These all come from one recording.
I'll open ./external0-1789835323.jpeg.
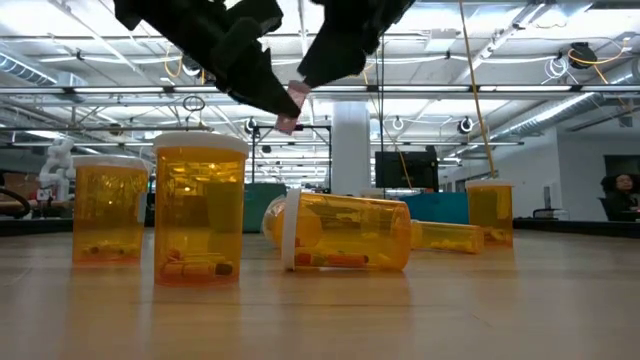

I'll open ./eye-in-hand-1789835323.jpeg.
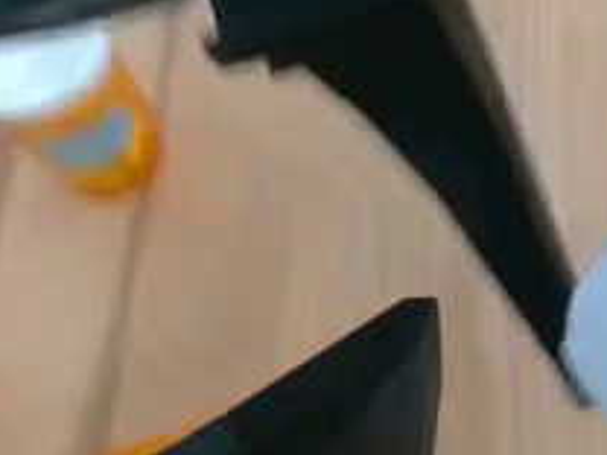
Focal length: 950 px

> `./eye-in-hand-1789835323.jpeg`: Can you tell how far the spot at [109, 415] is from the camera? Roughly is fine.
Estimated at 314 mm.
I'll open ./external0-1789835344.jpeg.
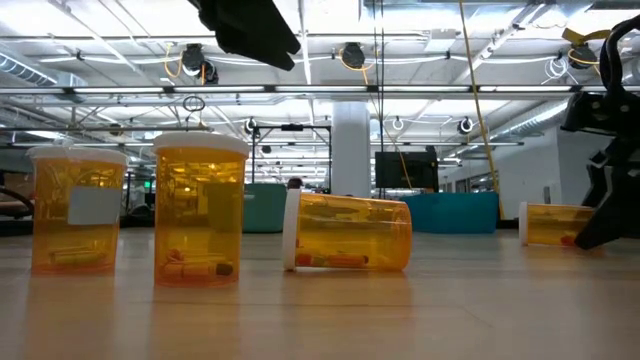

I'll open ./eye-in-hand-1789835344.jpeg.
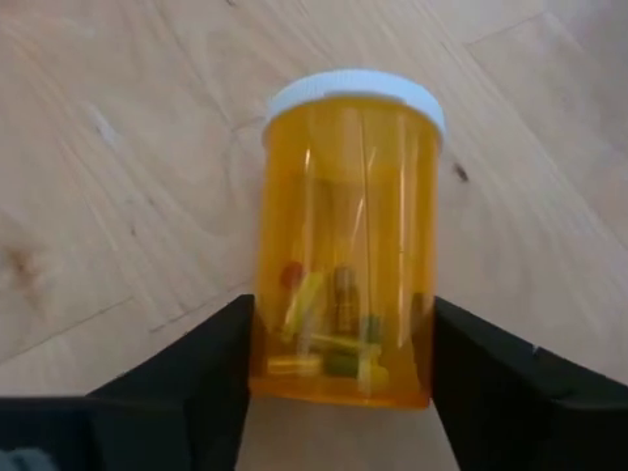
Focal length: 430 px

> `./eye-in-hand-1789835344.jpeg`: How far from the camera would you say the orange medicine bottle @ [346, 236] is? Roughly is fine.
The camera is 86 mm from the orange medicine bottle @ [346, 236].
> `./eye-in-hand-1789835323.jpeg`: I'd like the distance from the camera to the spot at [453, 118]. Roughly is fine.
Around 127 mm.
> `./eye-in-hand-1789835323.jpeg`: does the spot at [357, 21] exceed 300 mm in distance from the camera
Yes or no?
No
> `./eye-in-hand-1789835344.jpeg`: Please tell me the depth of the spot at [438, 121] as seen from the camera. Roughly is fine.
100 mm, roughly.
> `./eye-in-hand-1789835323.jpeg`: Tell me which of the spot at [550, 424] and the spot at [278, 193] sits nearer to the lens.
Pretty sure it's the spot at [550, 424].
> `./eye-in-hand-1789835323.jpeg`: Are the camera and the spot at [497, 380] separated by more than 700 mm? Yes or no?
No
